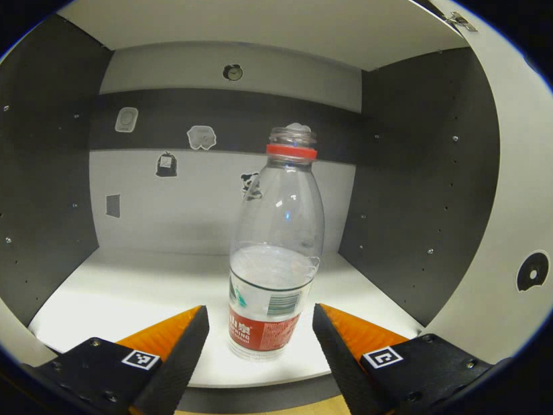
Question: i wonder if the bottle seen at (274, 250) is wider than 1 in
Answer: Yes

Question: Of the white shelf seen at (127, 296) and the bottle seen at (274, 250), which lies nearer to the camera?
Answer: The bottle

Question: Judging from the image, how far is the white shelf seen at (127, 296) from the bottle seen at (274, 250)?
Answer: 238 mm

